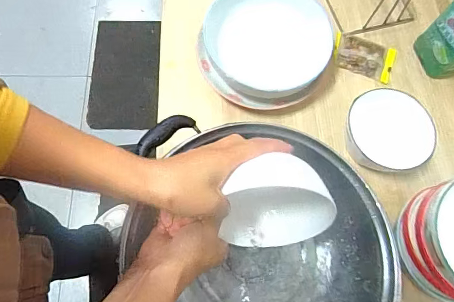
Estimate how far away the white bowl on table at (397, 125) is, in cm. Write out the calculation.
Opposite edges: (346, 130), (436, 130)
Actual size ~ 12.3 cm
Size in pixels = 436 - 346 = 90 px
Focal length ~ 370 px
Depth = focal length * actual size / size in pixels = 370 * 12.3 / 90 = 50.6 cm
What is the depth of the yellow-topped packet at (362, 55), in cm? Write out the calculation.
Opposite edges: (334, 47), (392, 68)
Actual size ~ 9.8 cm
Size in pixels = sqrt((392 - 334)**2 + (68 - 47)**2) = 62 px
Depth = focal length * actual size / size in pixels = 370 * 9.8 / 62 = 58.5 cm
